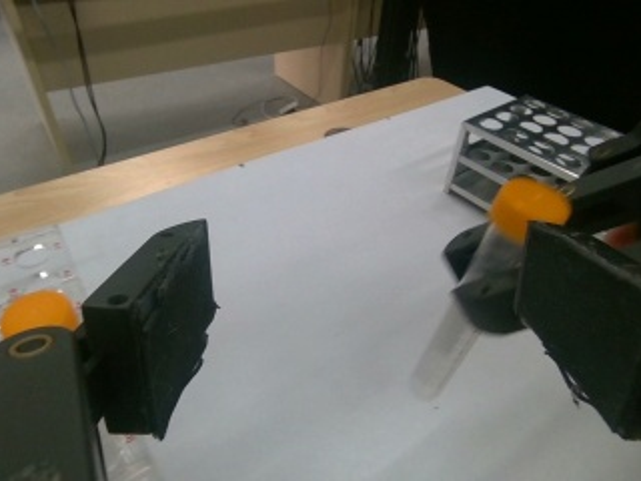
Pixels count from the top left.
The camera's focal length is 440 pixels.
The spot at <477, 309> has a depth from the camera of 14.1 cm.
When the spot at <63, 187> and the spot at <585, 103> are compared by camera distance, the farther is the spot at <585, 103>.
From the lens, the spot at <635, 305> is about 6.8 cm away.
The camera's distance to the spot at <445, 187> comes out to 40.8 cm.
Relative to the camera, the spot at <71, 49> sits at a depth of 126.8 cm.
